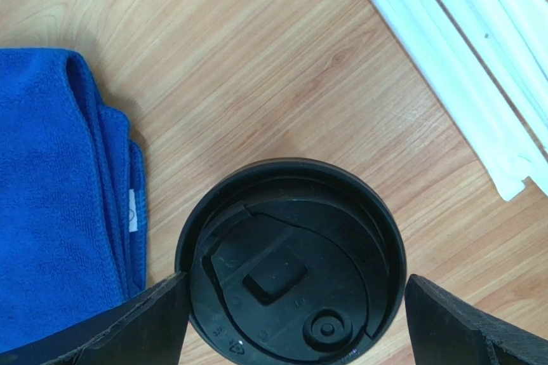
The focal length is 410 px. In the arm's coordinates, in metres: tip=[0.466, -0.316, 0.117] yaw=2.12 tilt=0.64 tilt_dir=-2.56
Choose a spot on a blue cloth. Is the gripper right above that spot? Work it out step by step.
Blue cloth: pixel (18, 252)
Spot straight below the gripper: (297, 284)
Gap right in the image ≈ -0.154 m
Gap up in the image ≈ -0.012 m (measured in the arm's xy plane; from this camera angle, the point appears above the landing spot)
Image right, in the arm's axes = (cos(yaw), sin(yaw)) = (cos(2.12), sin(2.12)) = (-0.522, 0.853)
Image up, in the arm's axes = (-sin(yaw), cos(yaw)) = (-0.853, -0.522)
Move = gap right * image right + gap up * image up = -0.154 * (-0.522, 0.853) + (-0.012) * (-0.853, -0.522) = (0.091, -0.125) m
Target = tip + move = (0.466, -0.316) + (0.091, -0.125) = (0.557, -0.441) m
Length of the move = sqrt(0.091^2 + (-0.125)^2) = 0.155 m
Lined up (within 0.02 m)? 0.155 >= 0.02, so no
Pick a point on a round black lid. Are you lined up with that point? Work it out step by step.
Round black lid: pixel (289, 252)
Spot straight below the gripper: (297, 284)
Gap right in the image ≈ -0.003 m
Gap up in the image ≈ 0.012 m
Image right, in the arm's axes = (cos(yaw), sin(yaw)) = (cos(2.12), sin(2.12)) = (-0.522, 0.853)
Image up, in the arm's axes = (-sin(yaw), cos(yaw)) = (-0.853, -0.522)
Move = gap right * image right + gap up * image up = -0.003 * (-0.522, 0.853) + 0.012 * (-0.853, -0.522) = (-0.009, -0.009) m
Target = tip + move = (0.466, -0.316) + (-0.009, -0.009) = (0.457, -0.325) m
Length of the move = sqrt((-0.009)^2 + (-0.009)^2) = 0.013 m
Lined up (within 0.02 m)? 0.013 < 0.02, so yes
